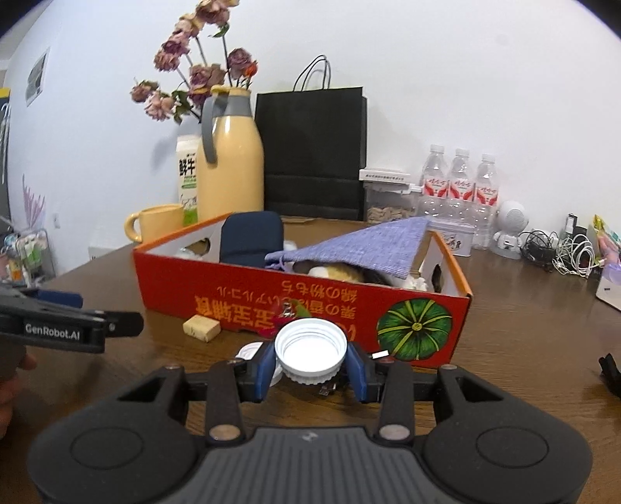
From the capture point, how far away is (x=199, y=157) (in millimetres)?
488

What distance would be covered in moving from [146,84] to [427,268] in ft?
2.592

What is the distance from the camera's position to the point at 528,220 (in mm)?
516

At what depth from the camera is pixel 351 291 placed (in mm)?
209

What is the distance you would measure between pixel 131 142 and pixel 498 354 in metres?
1.154

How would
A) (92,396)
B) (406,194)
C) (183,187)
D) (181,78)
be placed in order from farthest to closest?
(181,78)
(183,187)
(406,194)
(92,396)

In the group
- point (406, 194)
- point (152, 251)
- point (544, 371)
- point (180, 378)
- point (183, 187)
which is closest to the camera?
point (180, 378)

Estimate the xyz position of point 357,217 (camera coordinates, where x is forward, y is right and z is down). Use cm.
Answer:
(57.9, 9.4, -12.8)

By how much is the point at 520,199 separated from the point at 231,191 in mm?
665

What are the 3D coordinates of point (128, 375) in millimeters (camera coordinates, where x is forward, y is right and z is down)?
(193, -151, 79)

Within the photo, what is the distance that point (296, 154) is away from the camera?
1.905 feet

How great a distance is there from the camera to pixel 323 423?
17.1 centimetres

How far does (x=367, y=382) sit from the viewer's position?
0.312 feet

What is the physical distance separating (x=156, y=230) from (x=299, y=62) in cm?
53.8

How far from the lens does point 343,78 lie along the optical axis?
57.3 centimetres

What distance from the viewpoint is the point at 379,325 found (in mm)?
215

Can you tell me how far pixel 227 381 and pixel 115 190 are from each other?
45.73 inches

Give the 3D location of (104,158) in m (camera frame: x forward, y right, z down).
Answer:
(0.860, -0.832, -0.488)

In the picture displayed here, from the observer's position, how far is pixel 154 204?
33.93 inches

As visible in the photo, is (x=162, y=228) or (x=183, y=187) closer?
(x=162, y=228)

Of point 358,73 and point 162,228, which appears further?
point 358,73

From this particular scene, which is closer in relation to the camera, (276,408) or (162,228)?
(276,408)

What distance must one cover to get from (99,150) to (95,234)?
38.0 centimetres
